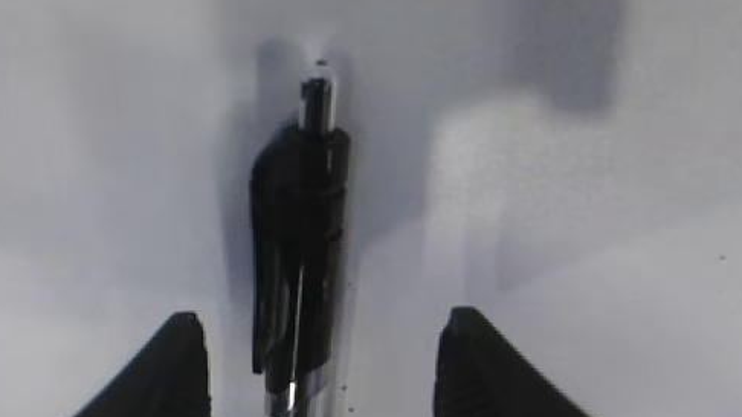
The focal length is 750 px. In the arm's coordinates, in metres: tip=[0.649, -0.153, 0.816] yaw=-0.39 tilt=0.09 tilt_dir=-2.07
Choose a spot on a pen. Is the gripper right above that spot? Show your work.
Pen: at (296, 298)
Going straight down, the gripper lands at: (318, 304)
Gap right in the picture ≈ -0.004 m
Gap up in the picture ≈ 0.002 m
Picture right, in the arm's axes = (cos(yaw), sin(yaw)) = (cos(-0.39), sin(-0.39)) = (0.925, -0.380)
Picture up, in the arm's axes = (-sin(yaw), cos(yaw)) = (0.380, 0.925)
Move = gap right * picture right + gap up * picture up = -0.004 * (0.925, -0.380) + 0.002 * (0.380, 0.925) = (-0.003, 0.003) m
Goal = tip + move = (0.649, -0.153) + (-0.003, 0.003) = (0.646, -0.150) m
Distance to move = sqrt((-0.003)^2 + 0.003^2) = 0.004 m
Lined up (within 0.02 m)? 0.004 < 0.02, so yes
